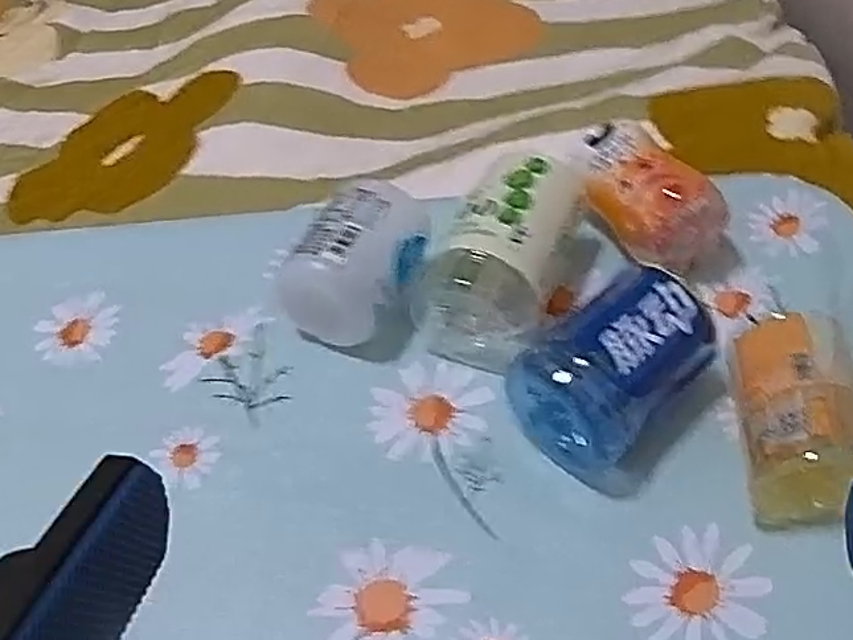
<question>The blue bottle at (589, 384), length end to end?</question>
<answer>10.0 centimeters</answer>
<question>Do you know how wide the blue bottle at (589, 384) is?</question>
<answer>6.1 centimeters</answer>
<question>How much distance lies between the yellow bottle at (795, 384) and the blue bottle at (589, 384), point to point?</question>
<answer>9.0 centimeters</answer>
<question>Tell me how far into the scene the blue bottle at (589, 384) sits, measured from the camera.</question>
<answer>33.6 centimeters</answer>
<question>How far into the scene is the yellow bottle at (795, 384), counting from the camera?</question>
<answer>33.1 centimeters</answer>
